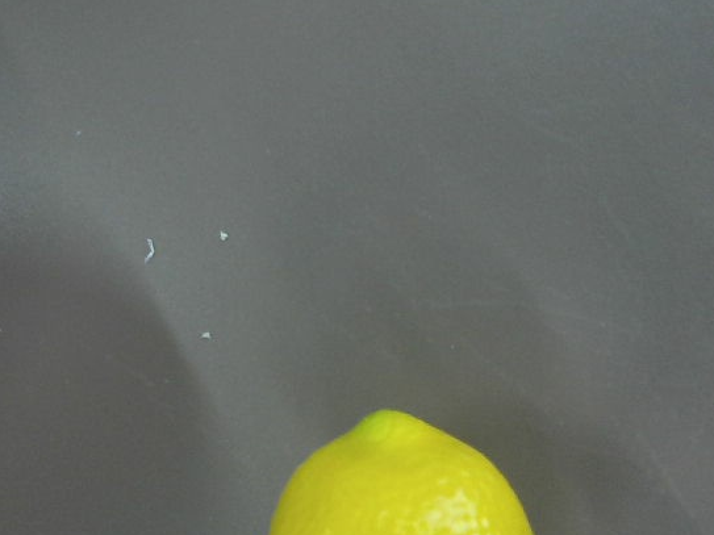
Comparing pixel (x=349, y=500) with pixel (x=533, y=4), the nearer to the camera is pixel (x=349, y=500).
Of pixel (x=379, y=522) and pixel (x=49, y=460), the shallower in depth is pixel (x=379, y=522).
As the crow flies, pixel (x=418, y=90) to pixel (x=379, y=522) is 0.123 m.
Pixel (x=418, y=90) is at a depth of 0.186 m.
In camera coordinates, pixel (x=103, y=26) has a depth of 0.210 m.
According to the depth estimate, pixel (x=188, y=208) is 0.198 m from the camera.
